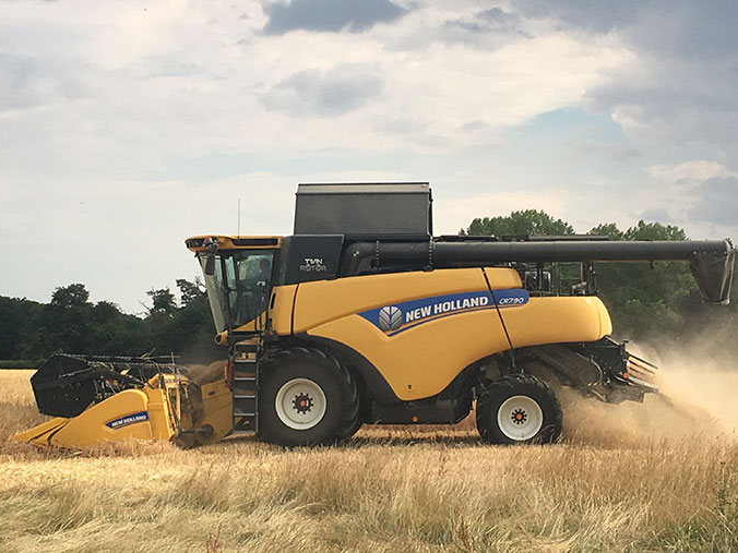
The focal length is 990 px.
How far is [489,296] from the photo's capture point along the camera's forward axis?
13.0 metres

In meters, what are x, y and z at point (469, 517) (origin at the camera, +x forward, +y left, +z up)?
(6.71, -0.68, -1.64)

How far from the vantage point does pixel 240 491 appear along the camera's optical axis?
7783 mm

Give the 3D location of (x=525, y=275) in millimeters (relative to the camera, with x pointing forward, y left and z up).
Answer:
(13466, -2131, 15)

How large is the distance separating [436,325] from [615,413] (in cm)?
263

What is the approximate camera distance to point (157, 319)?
44.4 meters

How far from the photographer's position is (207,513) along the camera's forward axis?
7.26 m

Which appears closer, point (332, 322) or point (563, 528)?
point (563, 528)

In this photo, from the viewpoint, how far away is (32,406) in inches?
628

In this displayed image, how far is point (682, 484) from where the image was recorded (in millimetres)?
7497

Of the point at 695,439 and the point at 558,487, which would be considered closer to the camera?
the point at 558,487

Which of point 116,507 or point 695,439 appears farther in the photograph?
point 695,439

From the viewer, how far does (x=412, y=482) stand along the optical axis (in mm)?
7594

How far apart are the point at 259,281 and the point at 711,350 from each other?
14750 mm

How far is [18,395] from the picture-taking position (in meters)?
22.6

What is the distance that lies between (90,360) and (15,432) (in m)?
1.38

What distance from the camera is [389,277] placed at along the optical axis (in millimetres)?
12985

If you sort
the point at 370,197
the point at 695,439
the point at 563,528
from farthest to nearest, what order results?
the point at 370,197, the point at 695,439, the point at 563,528

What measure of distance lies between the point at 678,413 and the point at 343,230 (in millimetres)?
5240

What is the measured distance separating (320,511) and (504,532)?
162cm

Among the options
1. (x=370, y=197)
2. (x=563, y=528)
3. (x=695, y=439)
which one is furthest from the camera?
(x=370, y=197)

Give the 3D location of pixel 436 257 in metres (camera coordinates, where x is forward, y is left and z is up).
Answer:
(13.34, -0.90, 0.25)

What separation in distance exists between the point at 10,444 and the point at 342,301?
4.48 meters
